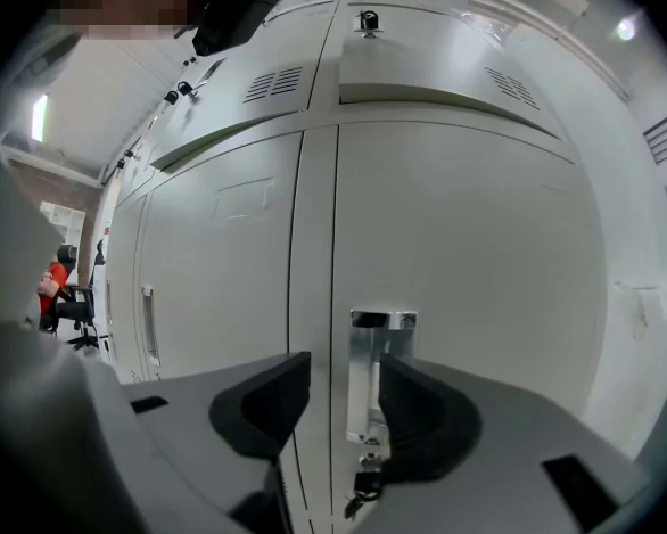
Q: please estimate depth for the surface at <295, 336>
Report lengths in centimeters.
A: About 11 cm
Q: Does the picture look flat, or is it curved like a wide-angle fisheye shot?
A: Curved, like a fisheye shot
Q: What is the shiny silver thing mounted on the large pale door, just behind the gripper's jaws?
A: A door handle
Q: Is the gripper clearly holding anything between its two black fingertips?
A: No, the fingertips are open
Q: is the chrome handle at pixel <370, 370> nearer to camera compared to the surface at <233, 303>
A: Yes
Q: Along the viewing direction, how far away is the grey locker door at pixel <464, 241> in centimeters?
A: About 9 cm
